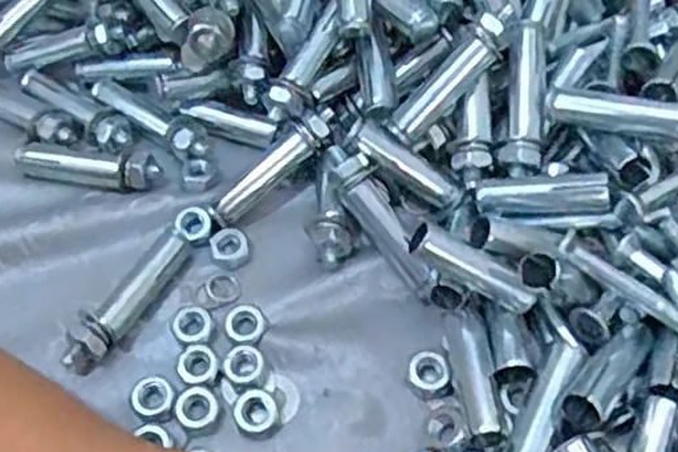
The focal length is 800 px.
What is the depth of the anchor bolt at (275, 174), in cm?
28.0
